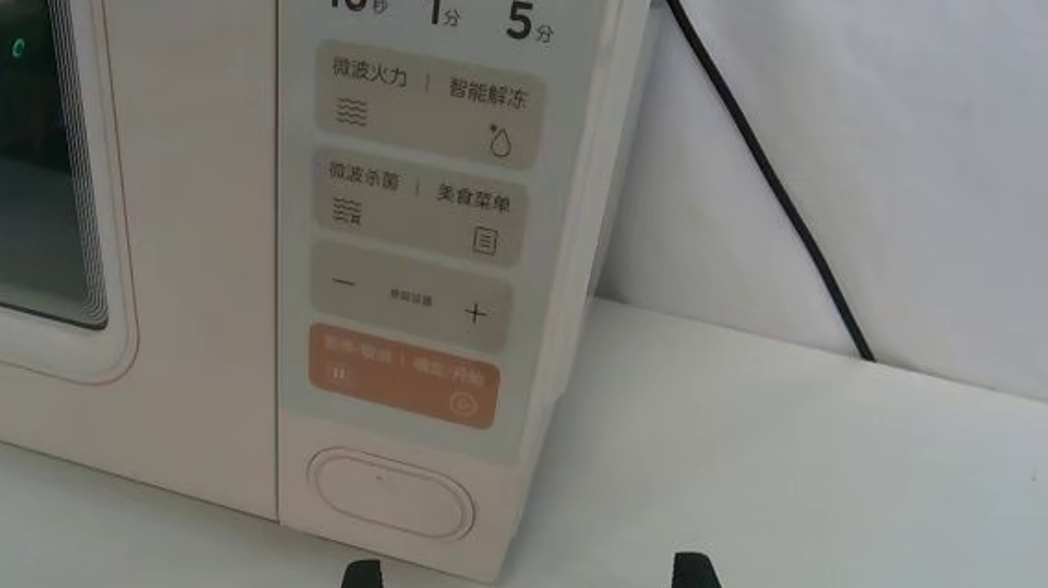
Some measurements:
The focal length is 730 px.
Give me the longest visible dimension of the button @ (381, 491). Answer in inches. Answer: 2.3 inches.
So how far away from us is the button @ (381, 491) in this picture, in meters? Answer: 0.241 meters.
